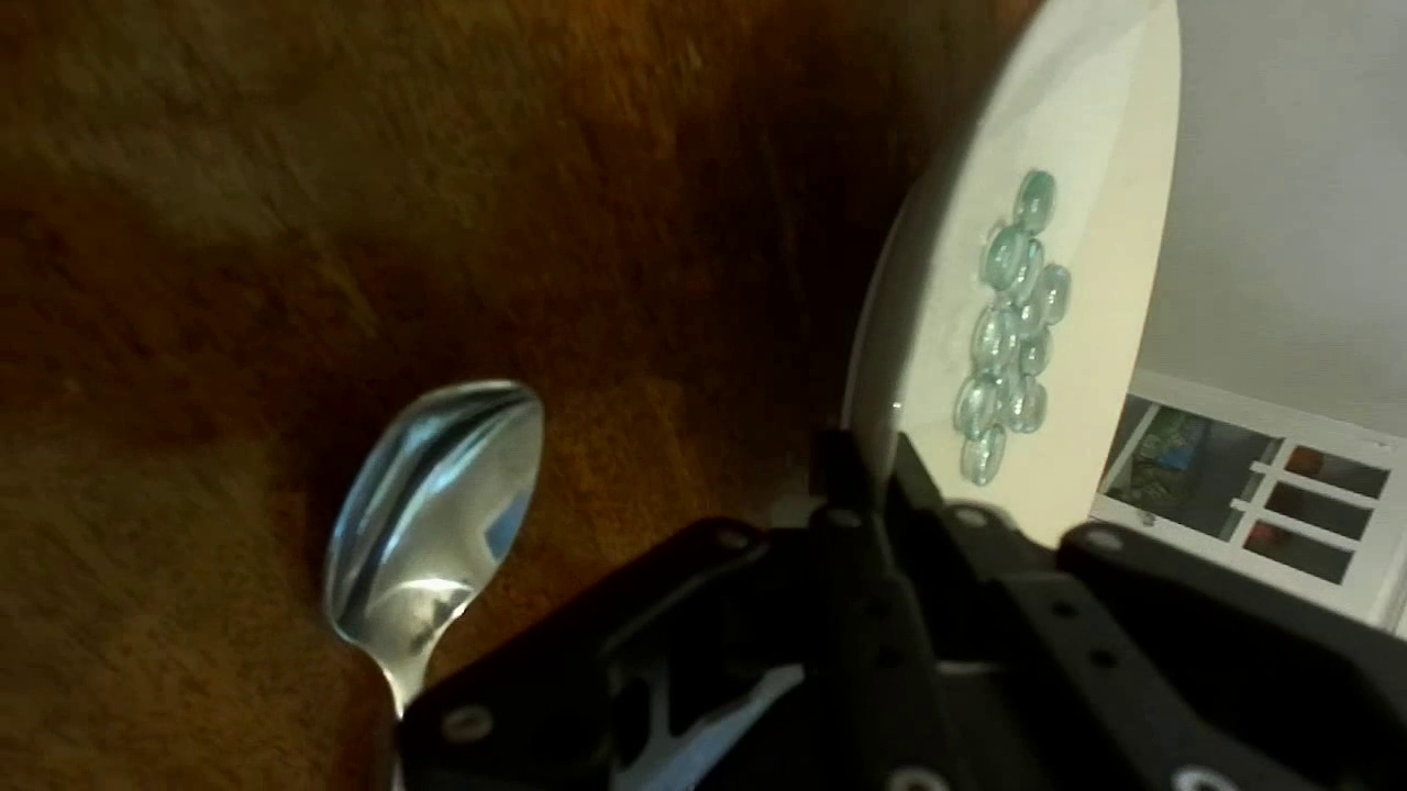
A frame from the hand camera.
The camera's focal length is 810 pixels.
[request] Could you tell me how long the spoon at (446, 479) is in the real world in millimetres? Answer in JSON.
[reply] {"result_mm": 57}
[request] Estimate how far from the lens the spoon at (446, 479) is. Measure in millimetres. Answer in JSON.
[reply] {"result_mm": 140}
